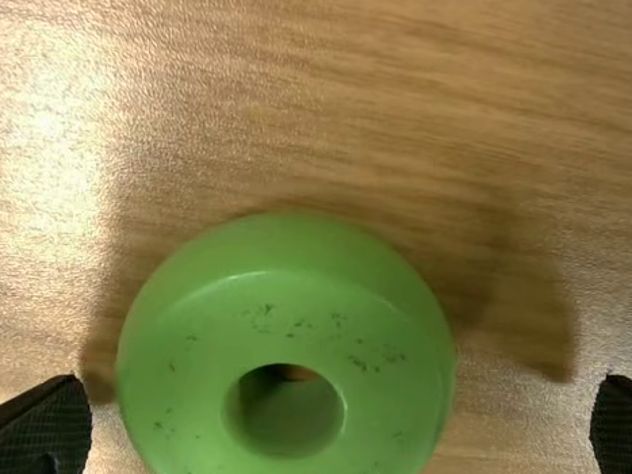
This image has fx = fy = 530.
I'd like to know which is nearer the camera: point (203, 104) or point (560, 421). point (203, 104)
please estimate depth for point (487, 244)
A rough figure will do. 90 millimeters
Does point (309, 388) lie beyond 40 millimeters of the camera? yes
